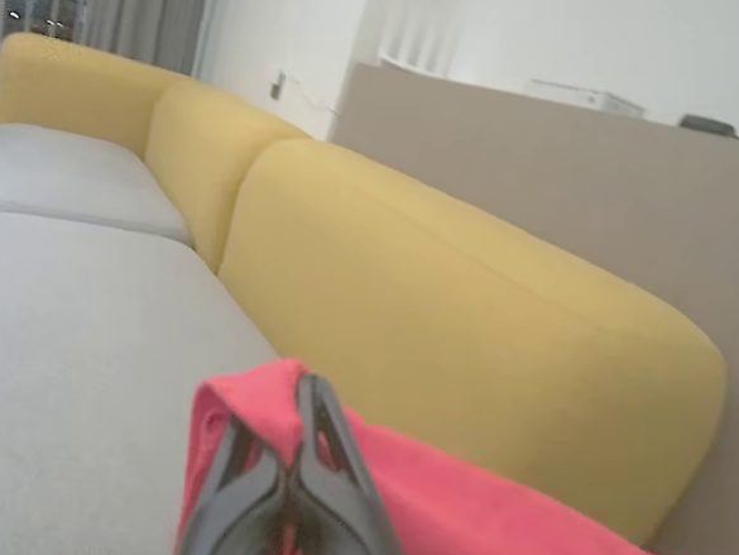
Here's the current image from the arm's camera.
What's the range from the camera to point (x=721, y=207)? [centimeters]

90.8 centimeters.

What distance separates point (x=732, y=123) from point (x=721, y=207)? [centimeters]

40.5 centimeters.

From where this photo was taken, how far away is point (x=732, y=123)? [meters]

1.223 meters.

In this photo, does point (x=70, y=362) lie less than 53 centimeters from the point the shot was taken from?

No.

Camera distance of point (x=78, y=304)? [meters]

0.960 meters.

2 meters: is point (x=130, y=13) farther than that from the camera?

Yes.

